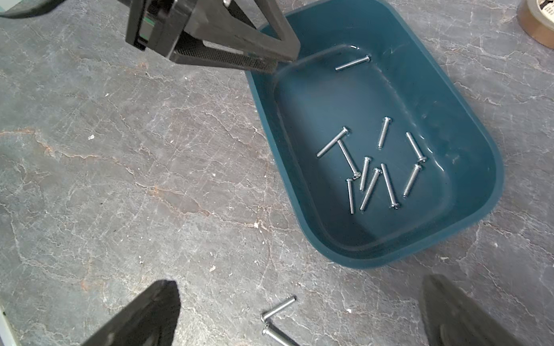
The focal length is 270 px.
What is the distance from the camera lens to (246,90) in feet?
1.104

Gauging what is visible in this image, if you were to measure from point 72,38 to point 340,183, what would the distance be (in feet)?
1.497

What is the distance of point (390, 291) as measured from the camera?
239 millimetres

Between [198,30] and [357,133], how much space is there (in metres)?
0.192

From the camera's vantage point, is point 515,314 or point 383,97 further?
point 383,97

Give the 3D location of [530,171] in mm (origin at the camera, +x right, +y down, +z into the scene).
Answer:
(253, -2, 247)

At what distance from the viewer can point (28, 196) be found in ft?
1.107

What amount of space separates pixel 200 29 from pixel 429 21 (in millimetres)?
318

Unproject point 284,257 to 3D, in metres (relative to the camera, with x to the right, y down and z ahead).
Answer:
(0.008, 0.074, 0.265)

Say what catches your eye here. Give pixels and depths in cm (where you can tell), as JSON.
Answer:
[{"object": "worktop", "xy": [129, 147], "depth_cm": 33.7}, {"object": "storage box", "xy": [377, 258]}]

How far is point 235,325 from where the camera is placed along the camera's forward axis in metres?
0.254

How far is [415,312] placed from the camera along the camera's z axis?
0.230 m

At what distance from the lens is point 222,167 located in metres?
0.307

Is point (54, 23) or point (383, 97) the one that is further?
point (54, 23)

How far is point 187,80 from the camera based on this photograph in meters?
0.358

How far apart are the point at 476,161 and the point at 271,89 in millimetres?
223

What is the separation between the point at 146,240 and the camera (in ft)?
0.969

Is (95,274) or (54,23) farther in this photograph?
(54,23)
